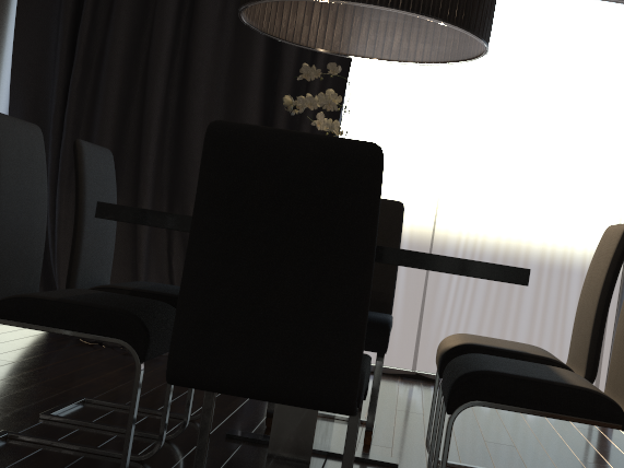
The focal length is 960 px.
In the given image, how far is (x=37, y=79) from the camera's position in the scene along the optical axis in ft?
18.6

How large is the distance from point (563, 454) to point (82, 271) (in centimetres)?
218

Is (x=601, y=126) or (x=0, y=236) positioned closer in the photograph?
(x=0, y=236)

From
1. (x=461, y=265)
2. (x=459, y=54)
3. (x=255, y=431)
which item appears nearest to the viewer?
(x=461, y=265)

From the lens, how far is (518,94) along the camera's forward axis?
18.8 feet

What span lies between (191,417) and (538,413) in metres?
1.59

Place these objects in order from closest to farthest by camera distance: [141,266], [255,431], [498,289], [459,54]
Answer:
[459,54] → [255,431] → [141,266] → [498,289]

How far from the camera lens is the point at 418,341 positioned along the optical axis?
574 centimetres

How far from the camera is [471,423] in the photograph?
4.53 metres

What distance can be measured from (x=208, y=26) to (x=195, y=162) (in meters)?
0.79

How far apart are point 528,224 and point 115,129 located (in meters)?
2.50

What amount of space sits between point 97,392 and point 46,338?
1.35 metres

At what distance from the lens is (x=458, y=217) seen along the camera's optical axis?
572 centimetres

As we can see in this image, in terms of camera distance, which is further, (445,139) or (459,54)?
(445,139)

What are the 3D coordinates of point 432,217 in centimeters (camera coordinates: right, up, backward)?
(72, 10, -574)

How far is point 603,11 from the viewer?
5756mm

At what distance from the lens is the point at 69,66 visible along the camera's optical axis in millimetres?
5598

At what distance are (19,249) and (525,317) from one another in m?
3.66

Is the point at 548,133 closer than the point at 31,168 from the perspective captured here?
No

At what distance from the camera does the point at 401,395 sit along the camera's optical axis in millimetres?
5072

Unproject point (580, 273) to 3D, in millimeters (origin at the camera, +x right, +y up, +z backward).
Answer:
(1597, -236, -5694)

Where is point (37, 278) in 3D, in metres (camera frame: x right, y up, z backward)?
(-0.84, -0.13, -2.95)

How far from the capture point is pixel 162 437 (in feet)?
9.59
